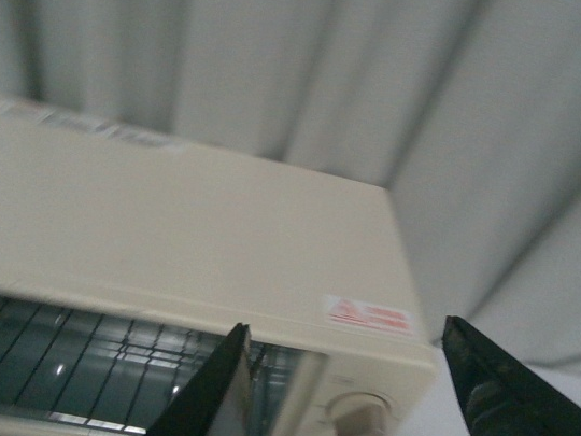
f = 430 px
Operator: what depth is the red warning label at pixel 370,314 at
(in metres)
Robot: Around 0.245 m
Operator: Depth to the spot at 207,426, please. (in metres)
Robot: Around 0.068 m
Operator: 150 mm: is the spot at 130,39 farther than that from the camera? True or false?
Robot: True
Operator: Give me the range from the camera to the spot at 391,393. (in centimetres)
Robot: Around 23.1 cm
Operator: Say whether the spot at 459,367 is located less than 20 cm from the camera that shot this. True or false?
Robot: True
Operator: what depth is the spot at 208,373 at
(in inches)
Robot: Around 3.2 in
